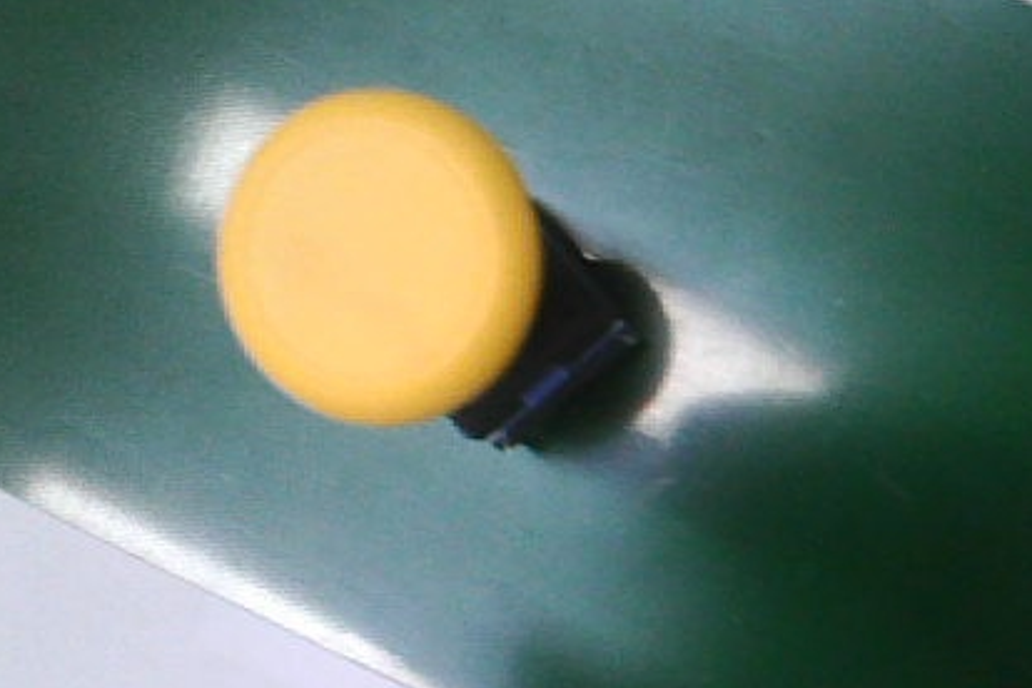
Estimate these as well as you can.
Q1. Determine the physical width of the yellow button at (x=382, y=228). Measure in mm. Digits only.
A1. 37

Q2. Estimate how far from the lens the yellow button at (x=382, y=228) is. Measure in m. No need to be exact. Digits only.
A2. 0.14

